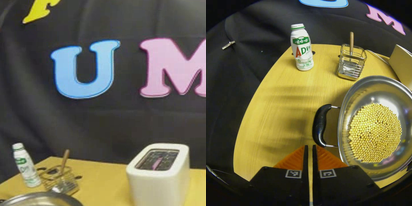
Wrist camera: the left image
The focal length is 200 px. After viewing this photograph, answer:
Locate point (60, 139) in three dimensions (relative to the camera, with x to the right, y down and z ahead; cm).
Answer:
(-23.0, 19.3, 101.1)

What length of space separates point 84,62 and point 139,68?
0.27 meters

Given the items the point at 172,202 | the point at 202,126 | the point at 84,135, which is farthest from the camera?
the point at 84,135

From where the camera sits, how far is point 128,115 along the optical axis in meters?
0.82

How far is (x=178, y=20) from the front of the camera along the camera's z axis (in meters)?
0.67

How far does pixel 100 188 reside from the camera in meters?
0.61

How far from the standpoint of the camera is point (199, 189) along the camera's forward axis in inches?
18.69

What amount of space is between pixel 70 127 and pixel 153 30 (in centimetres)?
60.7

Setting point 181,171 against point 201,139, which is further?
point 201,139

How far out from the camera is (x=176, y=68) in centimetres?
69.2

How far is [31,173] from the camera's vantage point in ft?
2.09

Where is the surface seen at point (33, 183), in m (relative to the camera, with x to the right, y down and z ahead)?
(-0.288, 0.283, 0.637)

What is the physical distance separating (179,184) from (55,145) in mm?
771

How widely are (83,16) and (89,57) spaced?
25.6 cm

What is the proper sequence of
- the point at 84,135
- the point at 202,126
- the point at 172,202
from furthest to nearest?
the point at 84,135, the point at 202,126, the point at 172,202

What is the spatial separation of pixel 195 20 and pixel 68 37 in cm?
56.2

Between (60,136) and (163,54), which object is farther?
(60,136)

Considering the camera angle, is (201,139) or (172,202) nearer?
(172,202)

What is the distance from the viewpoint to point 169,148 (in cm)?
52.9

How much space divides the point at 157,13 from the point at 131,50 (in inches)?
7.95

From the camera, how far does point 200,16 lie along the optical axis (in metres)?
0.62

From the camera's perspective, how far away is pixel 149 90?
2.478 ft

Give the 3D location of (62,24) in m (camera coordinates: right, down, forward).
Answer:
(-0.265, -0.448, 0.887)
